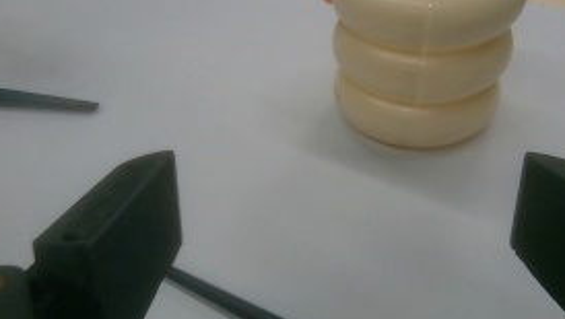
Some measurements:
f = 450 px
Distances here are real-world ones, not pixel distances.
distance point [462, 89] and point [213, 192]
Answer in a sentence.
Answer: Point [213, 192] lies at a distance from point [462, 89] of about 14.8 cm.
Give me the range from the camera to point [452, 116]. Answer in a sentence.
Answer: Seen from the camera, point [452, 116] lies at a depth of 24.3 cm.
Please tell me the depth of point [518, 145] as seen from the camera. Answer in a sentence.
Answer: The distance from the camera to point [518, 145] comes out to 26.1 cm.
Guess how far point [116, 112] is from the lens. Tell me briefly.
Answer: The image puts point [116, 112] at a depth of 32.6 cm.
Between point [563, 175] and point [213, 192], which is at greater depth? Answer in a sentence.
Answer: Depth comparison of point [563, 175] and point [213, 192]: the farther is point [213, 192].
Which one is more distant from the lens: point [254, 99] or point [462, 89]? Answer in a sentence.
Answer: Checking point [254, 99] against point [462, 89], the farther from the camera turns out to be point [254, 99].
